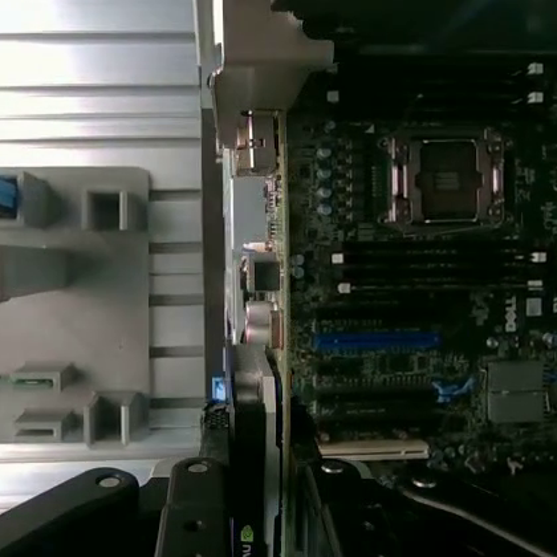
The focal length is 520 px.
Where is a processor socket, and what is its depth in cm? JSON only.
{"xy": [447, 171], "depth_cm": 38.3}
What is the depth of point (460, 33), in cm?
34.6
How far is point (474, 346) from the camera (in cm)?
39.1
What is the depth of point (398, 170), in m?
0.380
